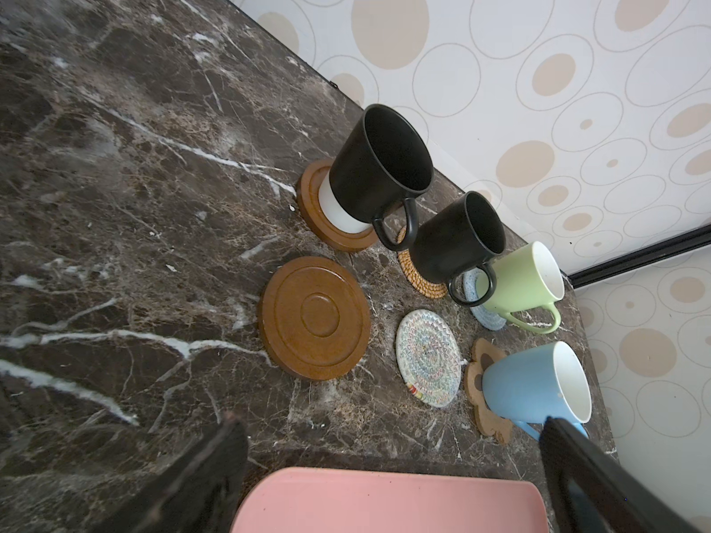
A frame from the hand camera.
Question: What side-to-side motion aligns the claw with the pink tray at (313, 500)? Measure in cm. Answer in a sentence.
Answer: The side offset from the fingertips to the pink tray works out to 5.9 cm left.

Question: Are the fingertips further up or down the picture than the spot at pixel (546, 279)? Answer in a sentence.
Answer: The fingertips are further down in the picture.

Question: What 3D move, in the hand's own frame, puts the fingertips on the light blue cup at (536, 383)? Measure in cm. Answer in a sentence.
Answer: Measured from the fingertips in the tool frame, the light blue cup at (536, 383) lies 16.0 cm right, 16.9 cm down and 17.8 cm forward.

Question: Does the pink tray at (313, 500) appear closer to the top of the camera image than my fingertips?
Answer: No.

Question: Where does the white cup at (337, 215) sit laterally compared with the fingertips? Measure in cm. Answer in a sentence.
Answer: The left-right offset of the white cup at (337, 215) with respect to the end effector is 5.6 cm left.

